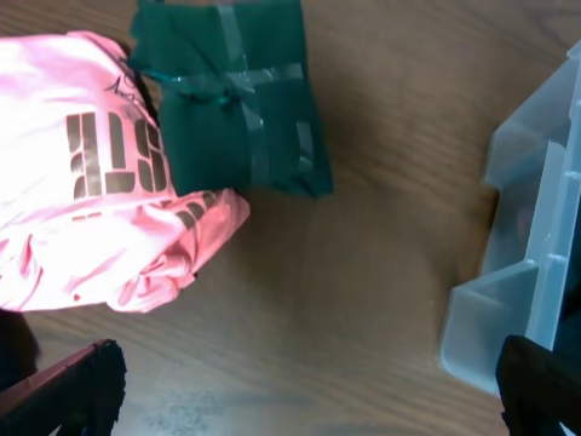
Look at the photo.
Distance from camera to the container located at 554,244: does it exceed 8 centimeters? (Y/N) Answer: Y.
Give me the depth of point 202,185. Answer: 27.4 centimeters.
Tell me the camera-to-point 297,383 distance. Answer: 29.8 centimeters.
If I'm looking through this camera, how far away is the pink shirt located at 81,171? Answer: 27.3 centimeters.
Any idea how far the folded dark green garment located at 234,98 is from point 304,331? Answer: 18.5 centimeters.
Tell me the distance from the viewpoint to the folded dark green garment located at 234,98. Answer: 29.3 centimeters.
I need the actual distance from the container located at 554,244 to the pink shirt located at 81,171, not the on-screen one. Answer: 29.3 centimeters.
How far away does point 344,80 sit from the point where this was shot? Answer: 36.4 centimeters.
